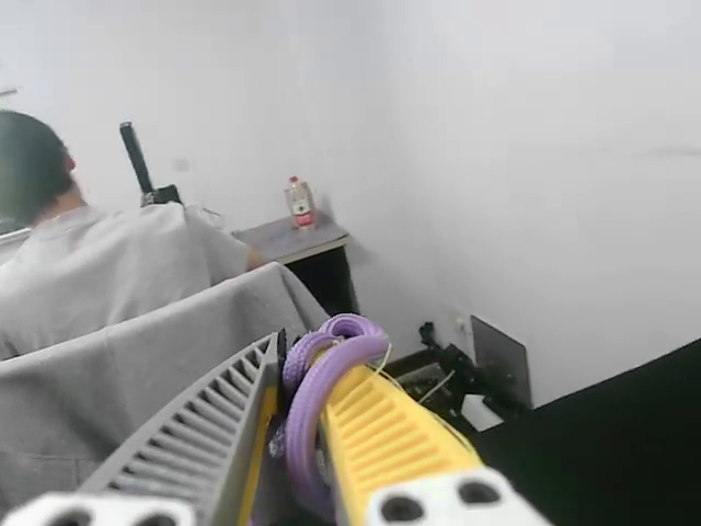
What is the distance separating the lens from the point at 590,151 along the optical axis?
38.54 inches

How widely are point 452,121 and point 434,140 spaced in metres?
0.140

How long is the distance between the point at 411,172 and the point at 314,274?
57.7 centimetres

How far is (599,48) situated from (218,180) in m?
1.533

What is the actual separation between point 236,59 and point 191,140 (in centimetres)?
37.0

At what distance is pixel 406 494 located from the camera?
0.074 m

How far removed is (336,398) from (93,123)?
2117 millimetres

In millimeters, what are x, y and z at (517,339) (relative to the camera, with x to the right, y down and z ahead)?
(546, 248, 1496)

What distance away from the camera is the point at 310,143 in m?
2.121

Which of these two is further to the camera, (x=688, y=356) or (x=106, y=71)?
(x=106, y=71)

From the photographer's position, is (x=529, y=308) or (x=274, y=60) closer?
(x=529, y=308)

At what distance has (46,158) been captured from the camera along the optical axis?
906mm

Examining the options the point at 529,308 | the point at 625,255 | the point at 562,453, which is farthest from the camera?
the point at 529,308

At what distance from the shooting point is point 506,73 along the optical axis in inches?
44.78

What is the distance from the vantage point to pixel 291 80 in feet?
6.701

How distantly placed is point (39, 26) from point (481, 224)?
1706 millimetres

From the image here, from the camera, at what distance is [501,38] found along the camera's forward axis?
1120 millimetres

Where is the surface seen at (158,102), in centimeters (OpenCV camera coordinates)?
(-70.4, -61.0, 196.1)

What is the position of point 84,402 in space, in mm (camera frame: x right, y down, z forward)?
(-326, 188, 643)

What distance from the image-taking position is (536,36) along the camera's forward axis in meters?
1.015

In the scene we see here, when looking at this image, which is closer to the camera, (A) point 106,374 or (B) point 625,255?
(A) point 106,374

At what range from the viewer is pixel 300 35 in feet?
6.610

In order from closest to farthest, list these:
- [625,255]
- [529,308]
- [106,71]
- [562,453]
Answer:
[562,453] → [625,255] → [529,308] → [106,71]
